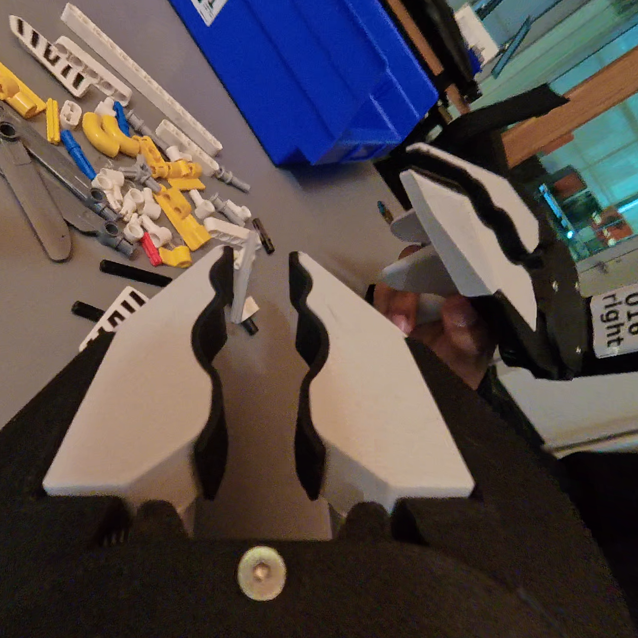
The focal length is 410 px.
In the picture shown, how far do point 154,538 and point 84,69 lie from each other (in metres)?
0.215

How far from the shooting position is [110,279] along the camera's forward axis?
150 mm

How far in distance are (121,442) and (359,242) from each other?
0.321 meters

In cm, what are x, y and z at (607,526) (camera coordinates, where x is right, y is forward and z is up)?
(19.0, 31.4, -13.7)

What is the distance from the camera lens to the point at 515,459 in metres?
0.075

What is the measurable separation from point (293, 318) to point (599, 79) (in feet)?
8.966

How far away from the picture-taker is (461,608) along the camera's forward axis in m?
0.052

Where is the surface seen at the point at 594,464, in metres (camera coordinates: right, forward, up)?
(0.220, 0.376, -0.116)

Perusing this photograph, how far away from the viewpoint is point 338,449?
72mm

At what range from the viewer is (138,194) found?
0.169 m

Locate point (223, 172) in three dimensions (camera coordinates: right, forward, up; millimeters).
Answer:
(-58, 234, 89)

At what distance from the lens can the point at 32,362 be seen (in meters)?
0.117

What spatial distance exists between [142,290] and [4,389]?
6.4cm

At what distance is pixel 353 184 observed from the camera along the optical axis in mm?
426

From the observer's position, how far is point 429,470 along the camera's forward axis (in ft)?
0.231

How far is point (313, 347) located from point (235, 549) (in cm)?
5.8

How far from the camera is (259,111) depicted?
28.8 cm
